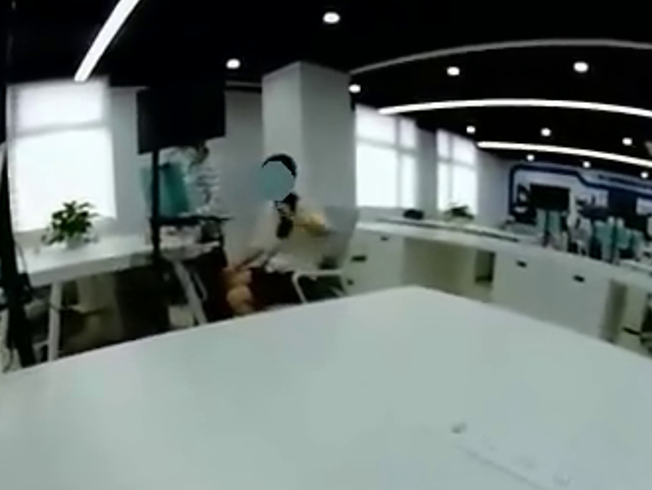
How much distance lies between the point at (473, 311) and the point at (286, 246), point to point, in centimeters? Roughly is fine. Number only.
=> 136
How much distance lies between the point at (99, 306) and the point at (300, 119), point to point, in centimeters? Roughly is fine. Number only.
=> 252
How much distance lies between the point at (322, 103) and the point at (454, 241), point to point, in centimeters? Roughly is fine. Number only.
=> 206
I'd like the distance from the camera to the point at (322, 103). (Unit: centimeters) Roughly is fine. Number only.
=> 410
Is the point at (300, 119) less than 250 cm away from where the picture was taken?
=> no
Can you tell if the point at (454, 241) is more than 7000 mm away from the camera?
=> no
